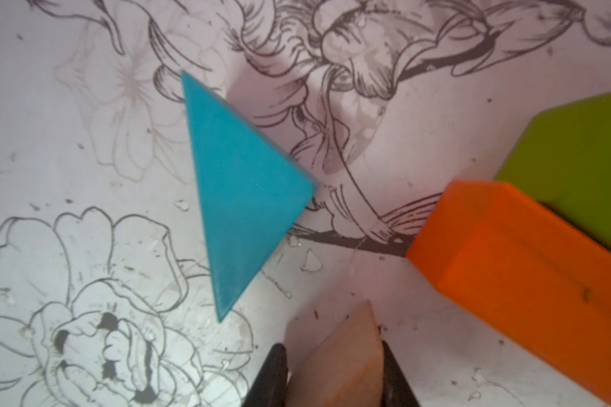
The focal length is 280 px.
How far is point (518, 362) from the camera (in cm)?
10.0
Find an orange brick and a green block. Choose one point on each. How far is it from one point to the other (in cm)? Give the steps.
Orange brick: at (512, 263), depth ≈ 6.7 cm
Green block: at (602, 159), depth ≈ 6.5 cm
Gap in the image plane ≈ 3.1 cm
Depth gap = 6.7 - 6.5 = 0.2 cm
Distance = sqrt(gap in the image plane^2 + depth gap^2) = sqrt(3.1^2 + 0.2^2) = 3.1 cm
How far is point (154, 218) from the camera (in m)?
0.10
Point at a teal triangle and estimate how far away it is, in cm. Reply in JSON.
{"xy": [257, 189], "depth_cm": 6.7}
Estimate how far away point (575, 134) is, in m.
0.07
